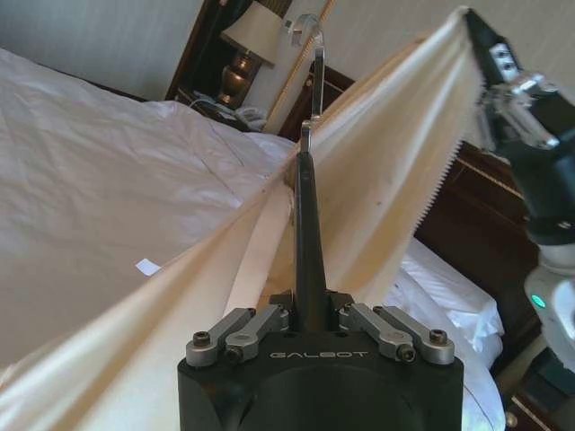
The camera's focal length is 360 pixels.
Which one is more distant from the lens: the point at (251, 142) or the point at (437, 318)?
the point at (251, 142)

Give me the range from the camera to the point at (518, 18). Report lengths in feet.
5.5 ft

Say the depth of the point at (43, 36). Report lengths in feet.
9.4 ft

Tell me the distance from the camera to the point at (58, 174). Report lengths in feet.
2.7 ft

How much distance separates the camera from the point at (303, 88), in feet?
8.0 ft

